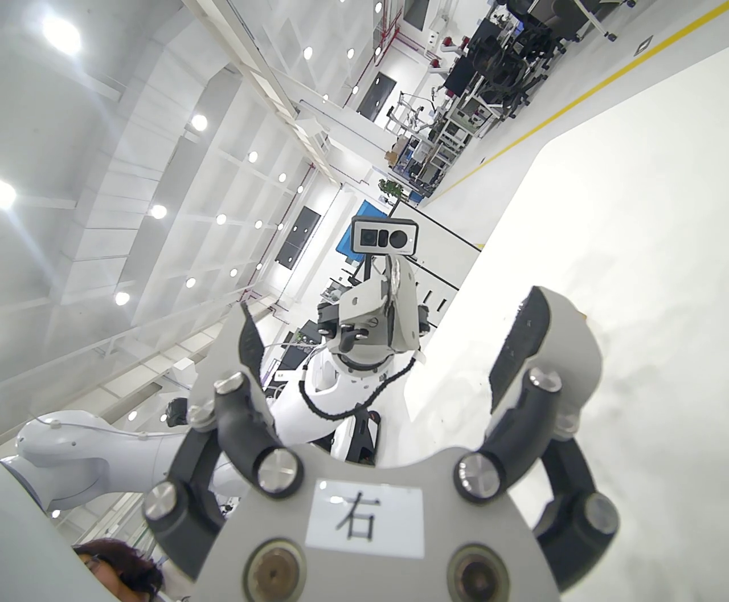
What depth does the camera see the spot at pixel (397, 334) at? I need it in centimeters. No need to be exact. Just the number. 17
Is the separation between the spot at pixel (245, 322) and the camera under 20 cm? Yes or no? Yes.
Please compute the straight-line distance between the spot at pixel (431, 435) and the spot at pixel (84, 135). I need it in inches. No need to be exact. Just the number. 146
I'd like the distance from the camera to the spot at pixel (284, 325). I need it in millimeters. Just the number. 6044
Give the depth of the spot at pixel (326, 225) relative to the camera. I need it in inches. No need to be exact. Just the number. 238
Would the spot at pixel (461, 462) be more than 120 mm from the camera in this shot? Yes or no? No.
